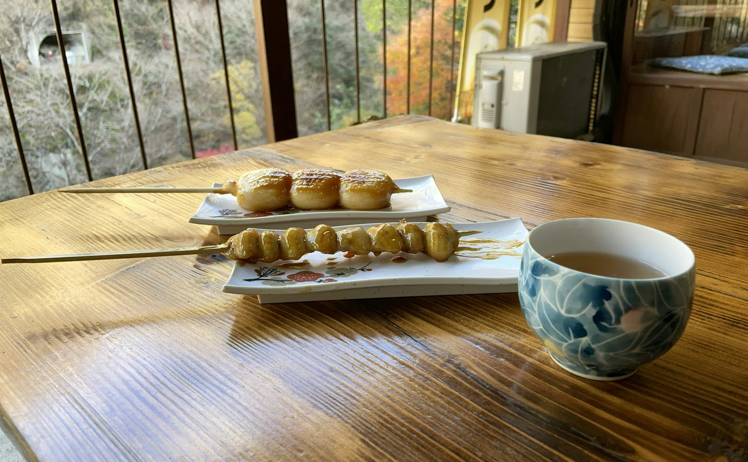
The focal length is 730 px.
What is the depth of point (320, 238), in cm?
39.8
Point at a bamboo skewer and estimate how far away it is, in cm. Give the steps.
Position in the image: (170, 190)
Opposite edges: (60, 190), (410, 190)
Size in the image = 410 - 60 = 350 px
Physical size: about 24.0 cm
Depth = focal length * physical size / size in the image = 730 * 24.0 / 350 = 50.1 cm
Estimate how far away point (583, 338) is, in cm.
29.7
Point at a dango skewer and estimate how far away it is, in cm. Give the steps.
Position in the image: (291, 189)
Opposite edges: (63, 189), (407, 189)
Size in the image = 407 - 63 = 344 px
Physical size: about 22.9 cm
Depth = focal length * physical size / size in the image = 730 * 22.9 / 344 = 48.6 cm
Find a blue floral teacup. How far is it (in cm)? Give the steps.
Position in the image: (601, 302)
Opposite edges: (519, 281), (690, 311)
Size in the image = sqrt((690 - 519)^2 + (311 - 281)^2) = 174 px
Physical size: about 7.1 cm
Depth = focal length * physical size / size in the image = 730 * 7.1 / 174 = 29.8 cm
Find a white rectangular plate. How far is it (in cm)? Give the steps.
Position in the image: (389, 272)
Opposite edges: (223, 288), (519, 256)
Size in the image = sqrt((519 - 223)^2 + (288 - 256)^2) = 298 px
Physical size: about 15.7 cm
Depth = focal length * physical size / size in the image = 730 * 15.7 / 298 = 38.5 cm
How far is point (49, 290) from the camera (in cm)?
39.3
